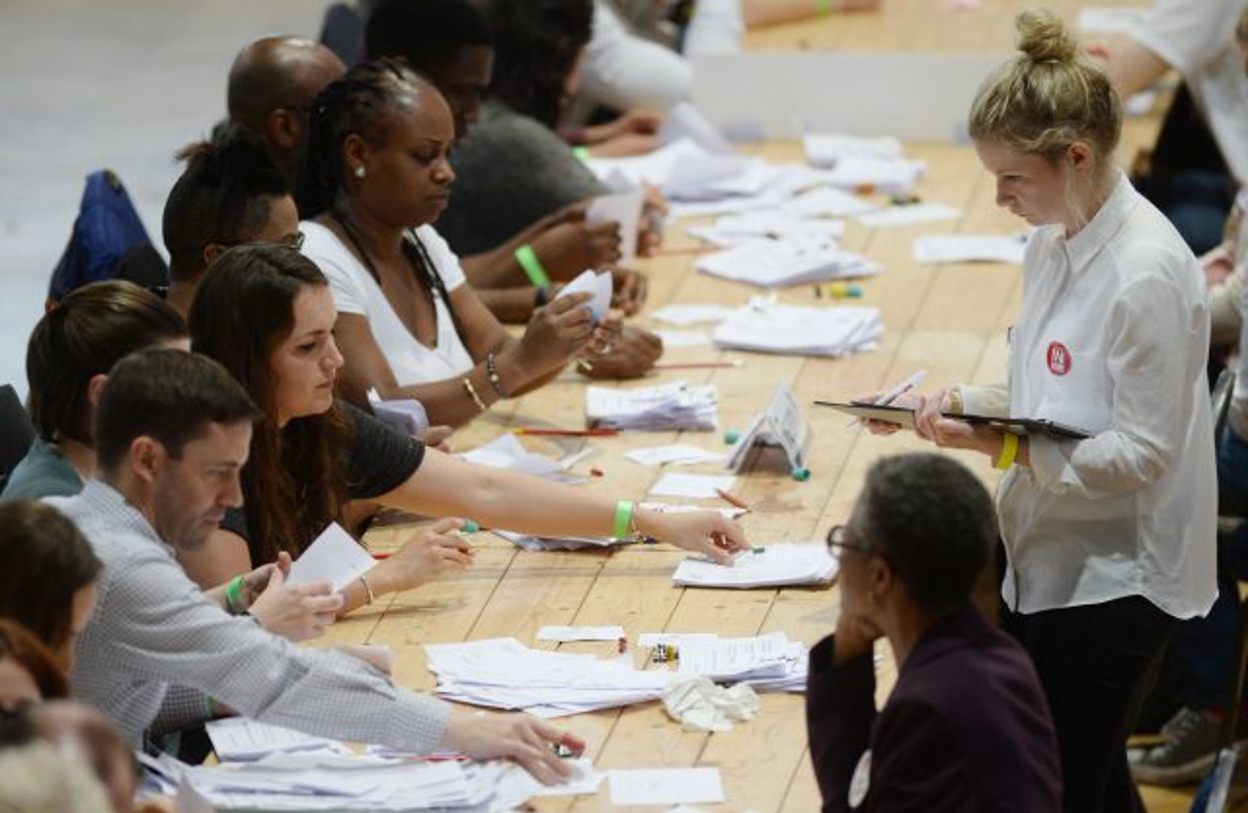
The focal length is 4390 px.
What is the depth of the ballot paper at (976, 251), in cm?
1216.4
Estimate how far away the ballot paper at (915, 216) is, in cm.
1293.0
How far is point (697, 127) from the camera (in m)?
14.336
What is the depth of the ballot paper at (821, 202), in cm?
1309.8
